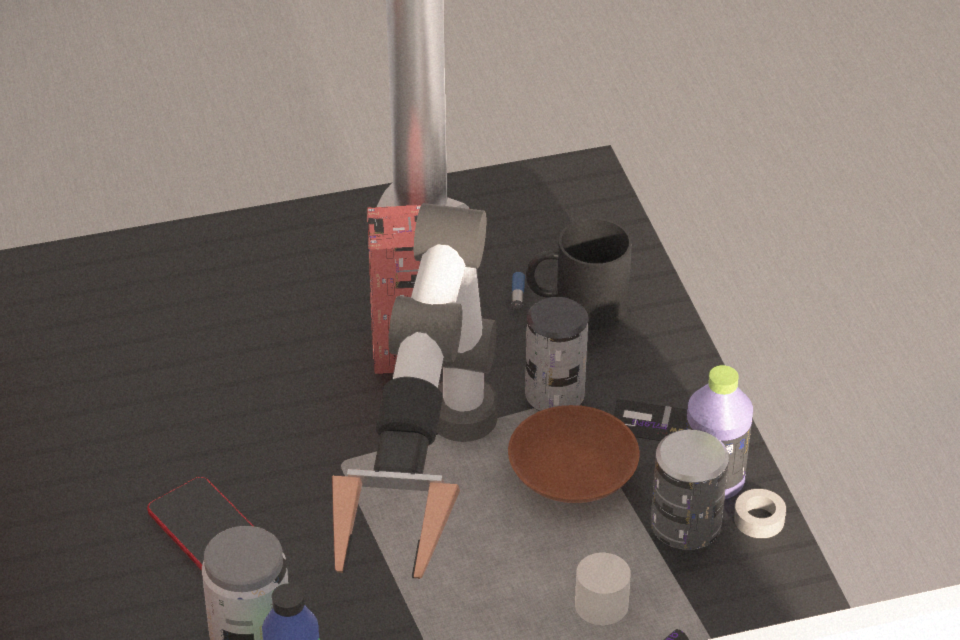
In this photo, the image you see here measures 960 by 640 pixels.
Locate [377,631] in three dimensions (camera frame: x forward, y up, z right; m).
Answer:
(2.316, -0.312, -0.103)

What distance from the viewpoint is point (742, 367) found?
3782 millimetres

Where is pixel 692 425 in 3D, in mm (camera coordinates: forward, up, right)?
(2400, -110, 221)

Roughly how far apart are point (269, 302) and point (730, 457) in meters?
0.595

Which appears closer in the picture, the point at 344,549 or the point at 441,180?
the point at 344,549

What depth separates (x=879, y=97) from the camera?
14.184 feet

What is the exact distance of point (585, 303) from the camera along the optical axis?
103.15 inches

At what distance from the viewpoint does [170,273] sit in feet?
8.906

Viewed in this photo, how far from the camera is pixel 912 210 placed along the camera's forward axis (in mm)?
4080

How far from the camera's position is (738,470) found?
7.977 ft

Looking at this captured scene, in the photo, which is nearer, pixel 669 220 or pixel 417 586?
pixel 417 586

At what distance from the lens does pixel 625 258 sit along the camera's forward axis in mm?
2595

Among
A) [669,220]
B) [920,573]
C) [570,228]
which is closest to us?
[570,228]

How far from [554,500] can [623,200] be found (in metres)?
0.528

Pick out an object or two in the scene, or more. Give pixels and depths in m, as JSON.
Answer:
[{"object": "jar", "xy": [241, 581], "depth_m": 2.207}, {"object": "can", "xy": [689, 489], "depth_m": 2.332}]

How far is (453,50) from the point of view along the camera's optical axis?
14.524 feet

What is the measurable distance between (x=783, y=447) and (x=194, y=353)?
4.326 ft

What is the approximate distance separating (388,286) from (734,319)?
4.798ft
